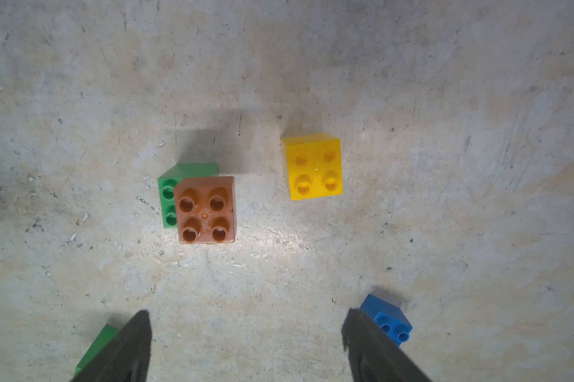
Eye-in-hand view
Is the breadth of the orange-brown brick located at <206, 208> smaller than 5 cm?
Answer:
yes
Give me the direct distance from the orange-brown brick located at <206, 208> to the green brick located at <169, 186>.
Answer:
~3.0 cm
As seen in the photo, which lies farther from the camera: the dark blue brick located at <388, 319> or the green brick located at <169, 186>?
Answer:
the dark blue brick
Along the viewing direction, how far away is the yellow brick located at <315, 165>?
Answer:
~14.9 cm
